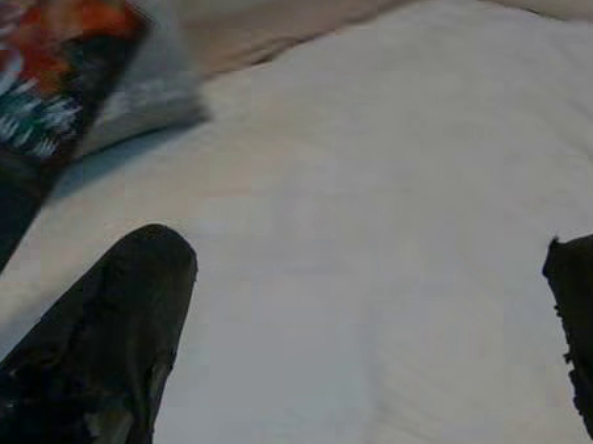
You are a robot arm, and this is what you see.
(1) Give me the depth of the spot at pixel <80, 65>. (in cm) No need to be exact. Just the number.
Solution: 28
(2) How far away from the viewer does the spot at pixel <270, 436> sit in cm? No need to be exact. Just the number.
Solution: 29
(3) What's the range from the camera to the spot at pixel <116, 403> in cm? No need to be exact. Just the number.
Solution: 7
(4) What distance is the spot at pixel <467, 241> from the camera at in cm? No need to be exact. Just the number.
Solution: 41
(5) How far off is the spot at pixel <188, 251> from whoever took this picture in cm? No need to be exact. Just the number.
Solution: 10
